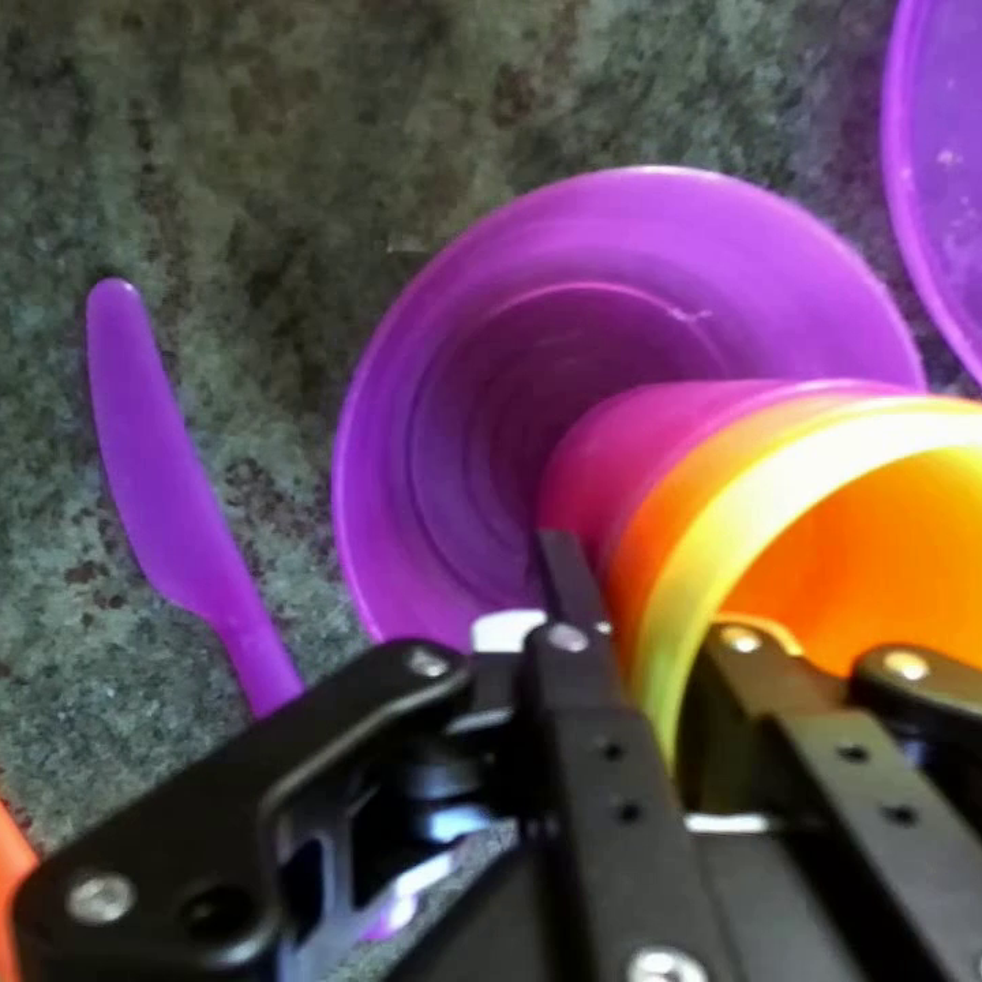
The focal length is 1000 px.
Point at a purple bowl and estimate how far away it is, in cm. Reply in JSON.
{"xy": [457, 411], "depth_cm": 22.8}
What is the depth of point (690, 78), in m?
0.23
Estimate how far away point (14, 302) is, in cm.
22.3
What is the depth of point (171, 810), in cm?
9.4
